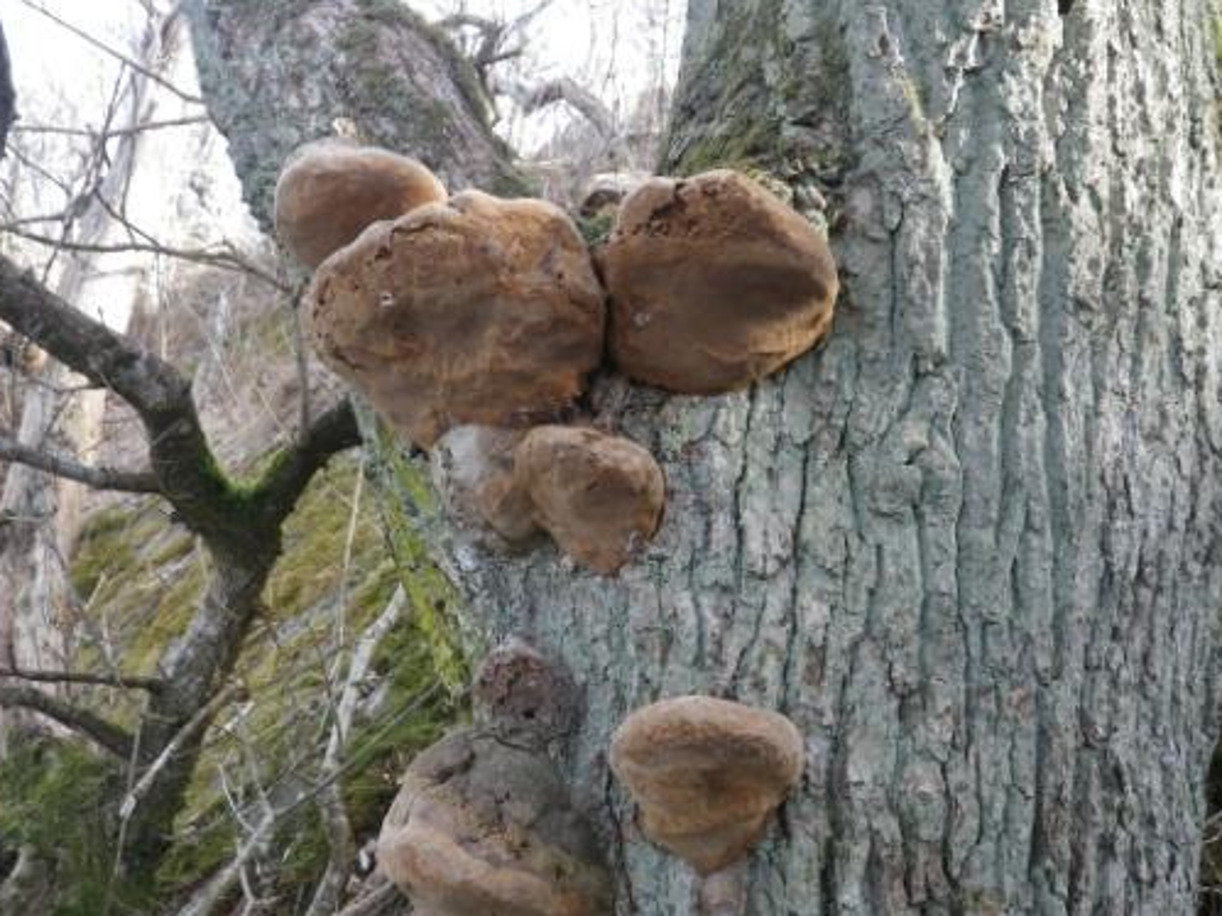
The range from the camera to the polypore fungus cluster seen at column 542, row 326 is 810 millimetres.
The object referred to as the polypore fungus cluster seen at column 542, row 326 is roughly 269 millimetres long.
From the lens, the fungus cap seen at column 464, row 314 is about 807 millimetres away.
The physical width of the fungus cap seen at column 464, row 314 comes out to 156 millimetres.
